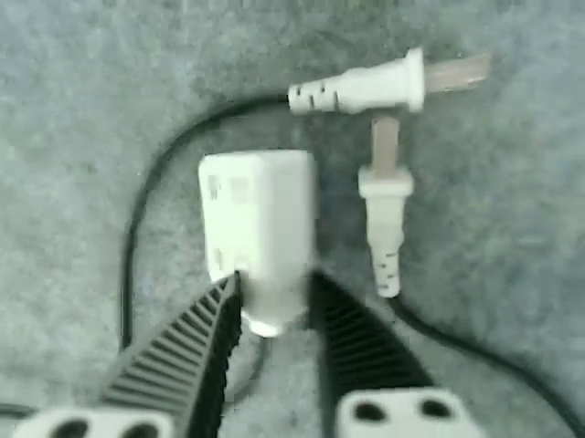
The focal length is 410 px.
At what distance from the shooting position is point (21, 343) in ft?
0.507

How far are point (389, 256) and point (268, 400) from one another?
6.9 centimetres

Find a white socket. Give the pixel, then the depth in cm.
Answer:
(258, 229), 11.1 cm

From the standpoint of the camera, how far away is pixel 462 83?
0.108 metres

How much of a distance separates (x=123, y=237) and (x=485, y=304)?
12.3 cm

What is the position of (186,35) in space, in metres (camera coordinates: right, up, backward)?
(-0.033, 0.059, -0.131)

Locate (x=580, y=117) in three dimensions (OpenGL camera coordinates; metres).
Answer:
(0.086, 0.030, -0.122)

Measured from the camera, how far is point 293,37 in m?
0.128

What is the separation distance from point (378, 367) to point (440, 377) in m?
0.065

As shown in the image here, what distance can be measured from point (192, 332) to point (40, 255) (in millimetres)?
86

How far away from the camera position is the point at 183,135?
136 millimetres

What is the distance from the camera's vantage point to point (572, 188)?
126 mm

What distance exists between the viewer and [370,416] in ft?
0.244

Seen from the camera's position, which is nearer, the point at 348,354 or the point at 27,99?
the point at 348,354

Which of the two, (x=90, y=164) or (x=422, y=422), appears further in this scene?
(x=90, y=164)

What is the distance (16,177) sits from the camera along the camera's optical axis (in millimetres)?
145

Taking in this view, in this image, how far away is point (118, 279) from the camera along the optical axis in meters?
0.146

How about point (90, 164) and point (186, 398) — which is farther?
point (90, 164)
